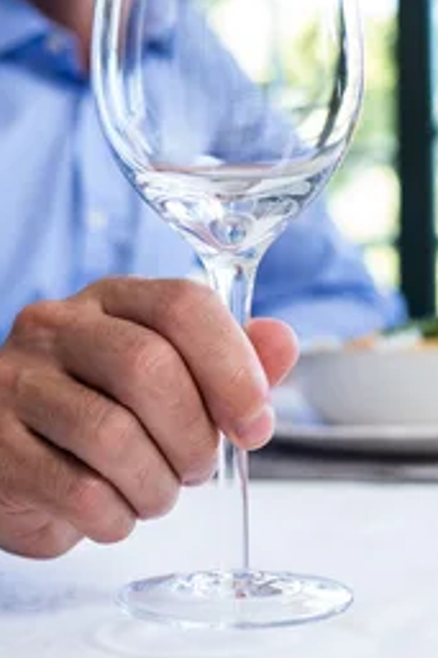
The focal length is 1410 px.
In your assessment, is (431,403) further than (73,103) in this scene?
No

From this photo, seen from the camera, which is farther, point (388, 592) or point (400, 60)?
point (400, 60)

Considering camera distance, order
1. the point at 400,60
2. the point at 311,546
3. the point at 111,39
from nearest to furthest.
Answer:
the point at 111,39
the point at 311,546
the point at 400,60

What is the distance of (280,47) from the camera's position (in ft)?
1.35

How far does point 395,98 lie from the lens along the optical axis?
3.37 meters

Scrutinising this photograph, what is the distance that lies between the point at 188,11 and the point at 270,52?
0.03 metres

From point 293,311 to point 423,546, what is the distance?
29.6 inches

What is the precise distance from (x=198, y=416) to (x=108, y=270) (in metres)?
0.73

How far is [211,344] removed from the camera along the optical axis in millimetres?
426

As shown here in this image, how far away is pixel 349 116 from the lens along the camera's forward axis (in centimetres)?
43

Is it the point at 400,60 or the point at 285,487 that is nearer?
the point at 285,487

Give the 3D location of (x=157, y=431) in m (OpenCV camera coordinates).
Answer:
(-0.02, 0.03, 0.44)

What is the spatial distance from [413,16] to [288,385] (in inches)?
98.2

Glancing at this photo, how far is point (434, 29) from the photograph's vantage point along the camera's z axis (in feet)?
10.9

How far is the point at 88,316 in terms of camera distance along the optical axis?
18.1 inches

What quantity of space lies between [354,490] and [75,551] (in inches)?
6.5

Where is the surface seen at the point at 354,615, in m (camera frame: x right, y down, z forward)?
(0.04, 0.08, 0.42)

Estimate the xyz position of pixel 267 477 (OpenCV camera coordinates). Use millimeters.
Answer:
(23, 71, 694)

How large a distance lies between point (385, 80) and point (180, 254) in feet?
7.52

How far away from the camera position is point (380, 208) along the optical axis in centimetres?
347

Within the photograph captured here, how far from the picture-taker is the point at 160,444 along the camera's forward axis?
441 millimetres

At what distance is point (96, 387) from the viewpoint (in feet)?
1.48

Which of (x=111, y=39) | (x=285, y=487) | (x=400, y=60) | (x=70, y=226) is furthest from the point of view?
(x=400, y=60)
